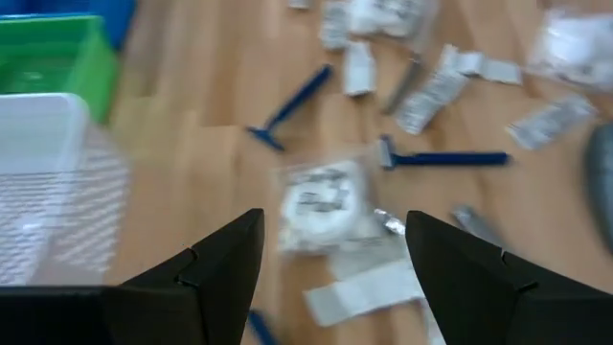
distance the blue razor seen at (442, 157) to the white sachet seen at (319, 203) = 4.9 in.
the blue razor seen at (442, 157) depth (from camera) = 10.9 in.
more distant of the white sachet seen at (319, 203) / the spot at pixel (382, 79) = The spot at pixel (382, 79).
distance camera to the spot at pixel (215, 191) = 11.2 in.
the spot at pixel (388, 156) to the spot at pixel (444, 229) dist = 7.7 in.
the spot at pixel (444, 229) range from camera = 3.5 in.
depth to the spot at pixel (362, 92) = 12.6 in.
